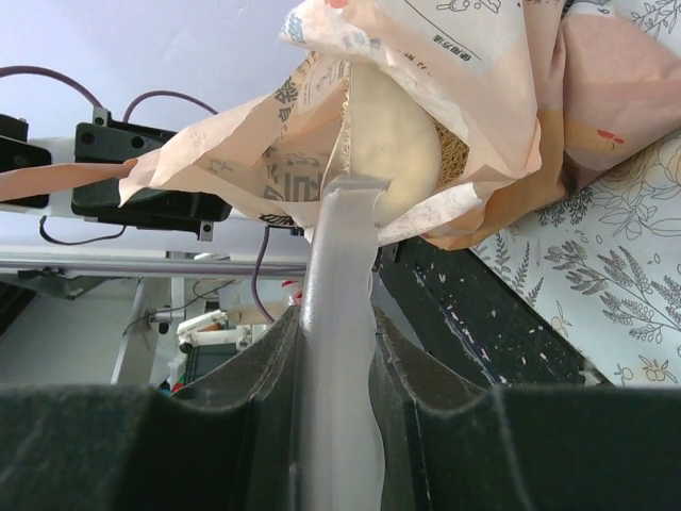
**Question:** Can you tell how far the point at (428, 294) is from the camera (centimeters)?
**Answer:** 42.9 centimeters.

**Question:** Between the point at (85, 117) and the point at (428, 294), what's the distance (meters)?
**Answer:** 0.687 meters.

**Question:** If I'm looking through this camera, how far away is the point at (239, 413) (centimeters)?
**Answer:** 5.3 centimeters.

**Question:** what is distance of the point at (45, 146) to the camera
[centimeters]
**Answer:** 27.8 centimeters.

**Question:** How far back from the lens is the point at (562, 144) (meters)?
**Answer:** 0.207 meters.

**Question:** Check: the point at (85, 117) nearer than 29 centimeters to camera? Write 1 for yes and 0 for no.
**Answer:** 0

